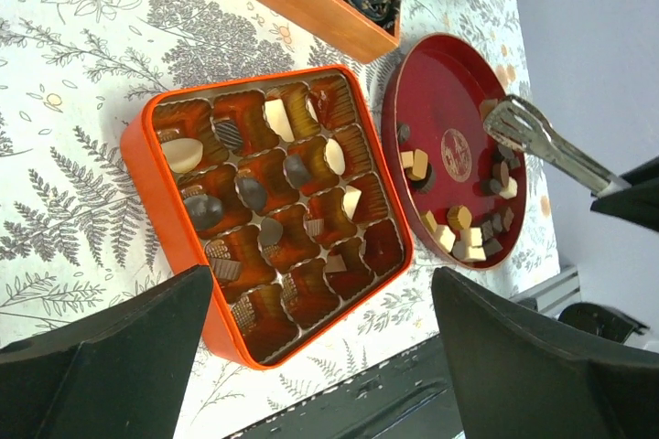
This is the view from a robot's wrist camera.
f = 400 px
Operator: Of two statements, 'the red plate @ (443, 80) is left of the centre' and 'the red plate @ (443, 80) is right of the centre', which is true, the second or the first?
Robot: the second
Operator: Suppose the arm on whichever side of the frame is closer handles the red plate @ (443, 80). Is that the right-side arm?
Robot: yes
